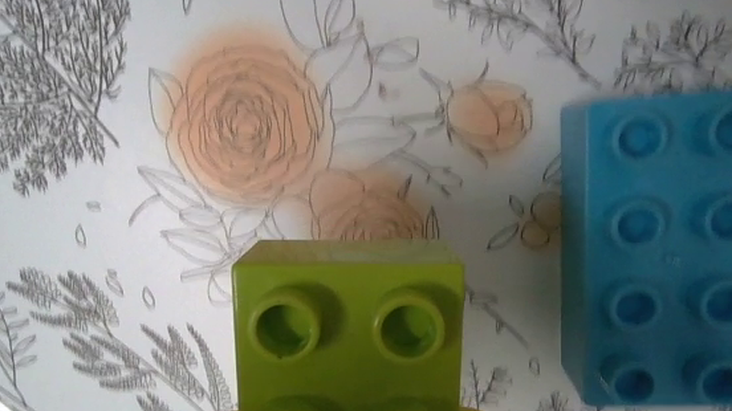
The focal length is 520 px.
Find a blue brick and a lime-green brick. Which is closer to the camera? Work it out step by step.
Blue brick: at (662, 170), depth ≈ 9.5 cm
Lime-green brick: at (346, 325), depth ≈ 7.0 cm
Compare the depths: 7.0 < 9.5
Closer: lime-green brick
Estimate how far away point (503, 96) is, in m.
0.117
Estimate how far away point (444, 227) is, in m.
0.125
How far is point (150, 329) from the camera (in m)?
0.143
